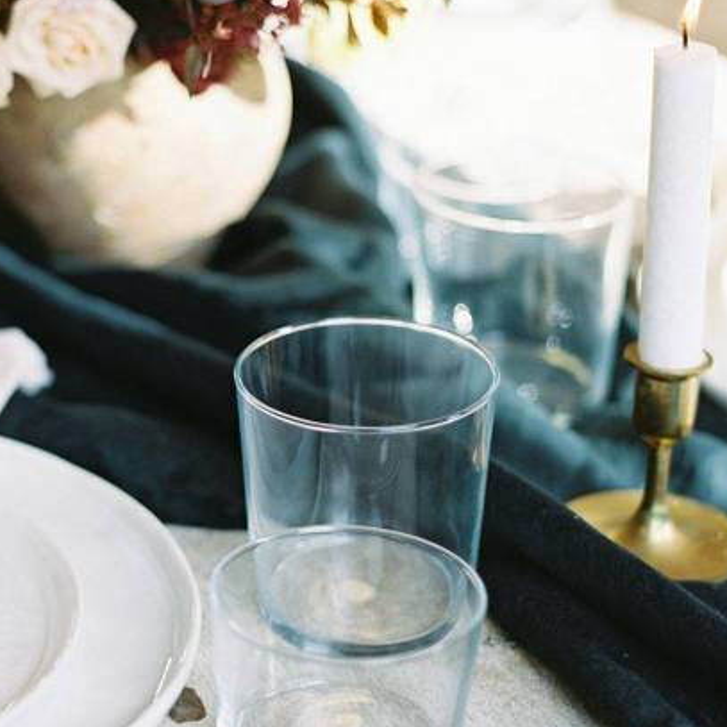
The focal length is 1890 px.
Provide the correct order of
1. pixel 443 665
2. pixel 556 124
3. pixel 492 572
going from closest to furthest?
pixel 443 665 → pixel 492 572 → pixel 556 124

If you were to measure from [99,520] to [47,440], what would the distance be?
0.45ft

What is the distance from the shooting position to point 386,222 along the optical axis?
54.3 inches

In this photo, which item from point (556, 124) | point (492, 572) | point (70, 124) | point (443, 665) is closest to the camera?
point (443, 665)

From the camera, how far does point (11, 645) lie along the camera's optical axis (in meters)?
0.89

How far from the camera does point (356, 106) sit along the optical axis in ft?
5.09

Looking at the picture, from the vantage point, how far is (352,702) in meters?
0.87

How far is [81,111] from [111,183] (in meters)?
0.06

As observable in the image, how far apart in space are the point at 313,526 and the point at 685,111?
0.27 metres

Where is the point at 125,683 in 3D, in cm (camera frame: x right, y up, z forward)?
(-11, -15, 87)

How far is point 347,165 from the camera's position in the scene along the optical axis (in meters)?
1.43

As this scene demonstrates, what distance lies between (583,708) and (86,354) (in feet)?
1.48

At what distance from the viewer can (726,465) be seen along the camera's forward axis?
1121mm

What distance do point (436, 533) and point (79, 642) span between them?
185 mm

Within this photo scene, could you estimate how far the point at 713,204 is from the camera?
1352 mm

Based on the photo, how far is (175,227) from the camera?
1.32m

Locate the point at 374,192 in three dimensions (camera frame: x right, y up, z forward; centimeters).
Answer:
(1, 13, 143)

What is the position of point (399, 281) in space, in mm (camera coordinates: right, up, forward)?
(25, 58, 1337)

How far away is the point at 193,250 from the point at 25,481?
37 cm

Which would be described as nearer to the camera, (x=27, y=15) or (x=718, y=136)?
(x=27, y=15)

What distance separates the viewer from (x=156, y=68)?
1238 millimetres

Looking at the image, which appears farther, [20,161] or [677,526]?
[20,161]
